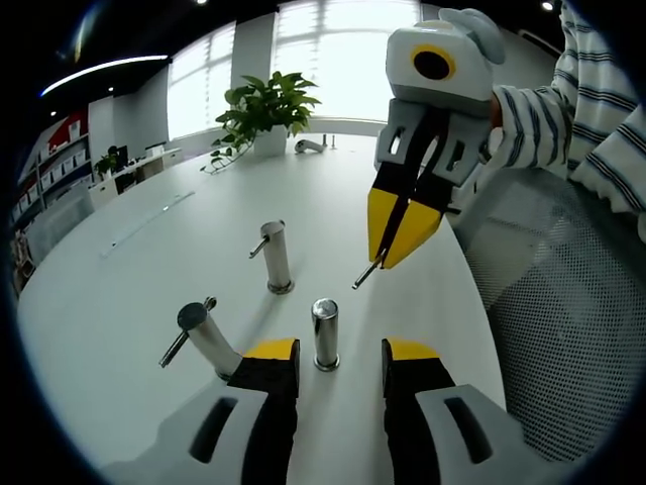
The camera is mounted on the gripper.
Depth to the bare pin at pixel column 324, row 332, please. (Unit: inches) Roughly is fine. Just the number.
4

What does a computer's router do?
Forwards data between networks

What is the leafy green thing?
It is a potted plant with trailing leaves.

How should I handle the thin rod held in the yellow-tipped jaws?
Grip it firmly near one end and keep it steady so that it doesn't slip or twist.

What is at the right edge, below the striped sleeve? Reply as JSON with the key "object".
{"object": "grey mesh surface"}

How much farther from the camera is pixel column 403, row 103 than pixel column 352, row 408, in inches? Roughly is fine. Just the number.
1

